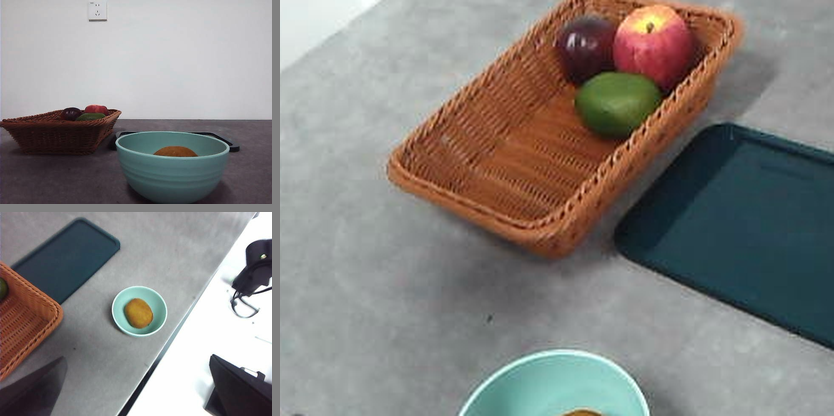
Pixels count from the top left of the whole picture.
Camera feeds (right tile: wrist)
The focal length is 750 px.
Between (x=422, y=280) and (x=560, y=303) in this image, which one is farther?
(x=422, y=280)

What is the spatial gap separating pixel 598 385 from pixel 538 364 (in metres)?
0.039

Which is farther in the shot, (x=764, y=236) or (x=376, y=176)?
(x=376, y=176)

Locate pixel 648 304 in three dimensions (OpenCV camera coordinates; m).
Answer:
(0.066, 0.071, 0.537)

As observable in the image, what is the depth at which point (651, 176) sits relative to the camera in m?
0.631

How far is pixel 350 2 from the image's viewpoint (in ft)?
5.367

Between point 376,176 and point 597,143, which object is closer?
point 597,143

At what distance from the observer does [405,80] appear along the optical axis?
830 mm

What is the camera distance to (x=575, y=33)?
0.682 metres

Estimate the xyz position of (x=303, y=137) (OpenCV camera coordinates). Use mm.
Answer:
(-261, -72, 797)

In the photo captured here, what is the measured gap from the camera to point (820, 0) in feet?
2.446

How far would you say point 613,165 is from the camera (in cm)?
56.0

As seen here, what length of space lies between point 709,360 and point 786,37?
0.367m

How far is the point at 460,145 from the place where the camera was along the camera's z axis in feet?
2.190

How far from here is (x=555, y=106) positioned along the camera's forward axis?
714mm

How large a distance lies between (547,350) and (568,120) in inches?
9.58

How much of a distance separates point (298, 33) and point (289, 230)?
101.3 centimetres
